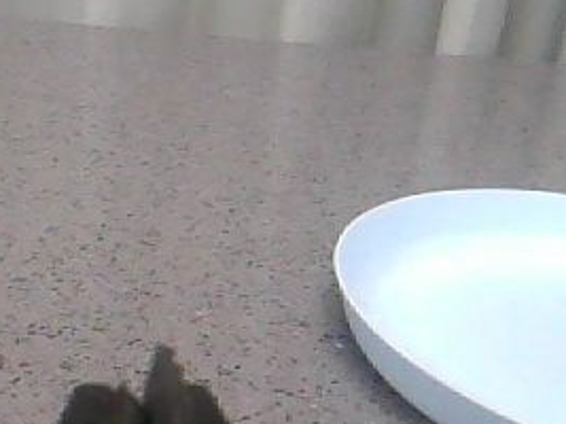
<question>Please estimate how far the plate near (465, 399) lies from the point at (494, 206).</question>
<answer>About 0.154 metres</answer>
<question>Report the depth value at the point at (251, 274).</question>
<answer>About 0.360 metres</answer>
<question>What's the depth of the plate near (465, 399) in this frame?</question>
<answer>About 0.268 metres</answer>
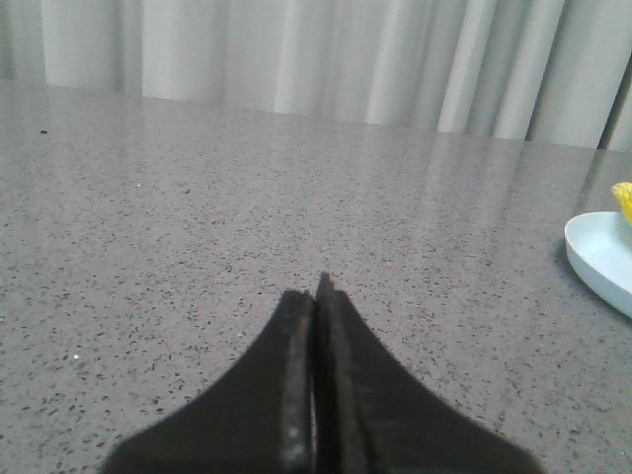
<question>Please estimate how far the point at (267, 75) lies from the point at (65, 369).</question>
<answer>About 0.531 metres</answer>
<question>Report the depth value at the point at (365, 107).</question>
<answer>About 0.699 metres</answer>
<question>What's the depth of the point at (487, 117) in this frame?</question>
<answer>About 0.723 metres</answer>
